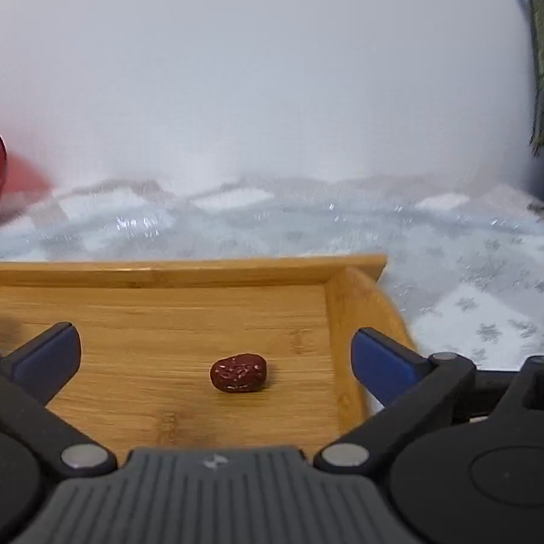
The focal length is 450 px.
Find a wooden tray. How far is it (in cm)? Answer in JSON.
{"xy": [154, 326], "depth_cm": 27.5}
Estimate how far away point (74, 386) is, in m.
0.232
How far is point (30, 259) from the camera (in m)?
0.387
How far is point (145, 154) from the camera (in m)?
0.599
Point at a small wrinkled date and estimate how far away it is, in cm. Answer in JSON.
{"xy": [240, 372], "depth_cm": 21.4}
